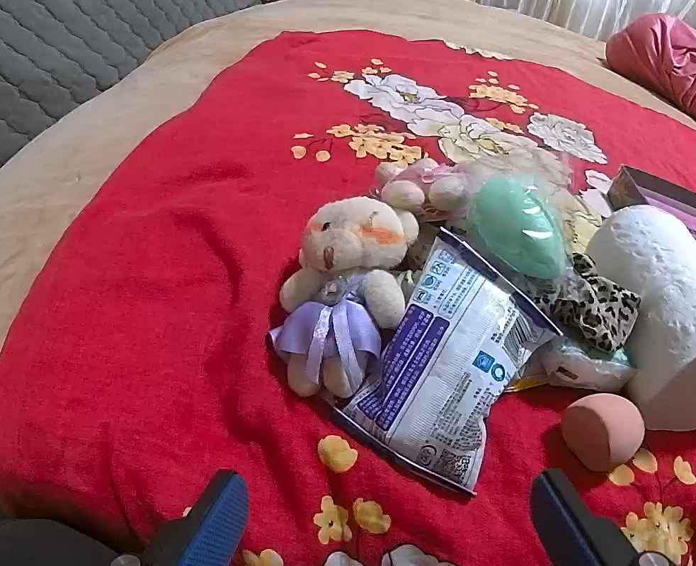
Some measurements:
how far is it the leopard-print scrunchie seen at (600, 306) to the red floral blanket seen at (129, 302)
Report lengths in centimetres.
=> roughly 26.0 centimetres
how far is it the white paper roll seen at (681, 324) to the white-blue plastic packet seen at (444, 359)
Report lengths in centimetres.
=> roughly 12.8 centimetres
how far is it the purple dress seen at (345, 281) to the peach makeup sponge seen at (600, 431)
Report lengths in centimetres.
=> roughly 14.0 centimetres
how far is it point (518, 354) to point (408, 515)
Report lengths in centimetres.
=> roughly 9.0 centimetres
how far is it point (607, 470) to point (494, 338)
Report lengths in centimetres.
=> roughly 9.1 centimetres
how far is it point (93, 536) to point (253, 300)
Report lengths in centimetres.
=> roughly 15.3 centimetres
